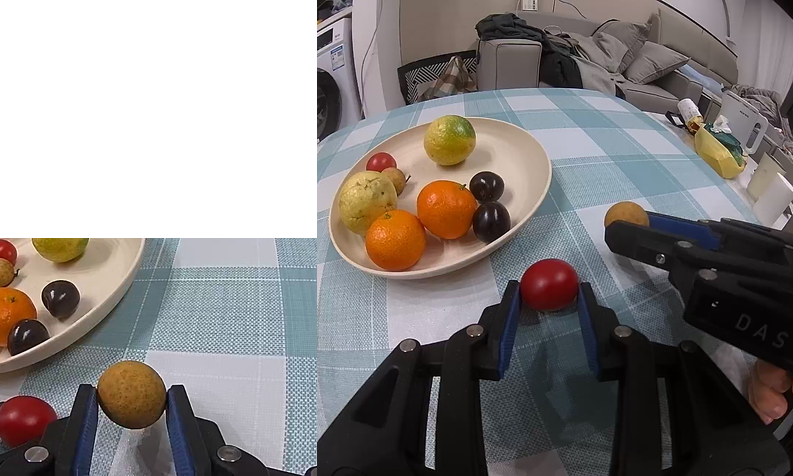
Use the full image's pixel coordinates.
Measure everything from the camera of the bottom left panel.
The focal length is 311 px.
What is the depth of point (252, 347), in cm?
15.5
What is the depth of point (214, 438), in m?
0.087
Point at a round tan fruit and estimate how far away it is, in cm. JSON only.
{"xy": [131, 393], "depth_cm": 11.1}
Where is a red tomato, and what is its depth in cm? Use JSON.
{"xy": [24, 419], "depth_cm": 13.3}
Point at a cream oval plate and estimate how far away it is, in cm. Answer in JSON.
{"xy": [121, 283], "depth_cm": 17.6}
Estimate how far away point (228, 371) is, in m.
0.150
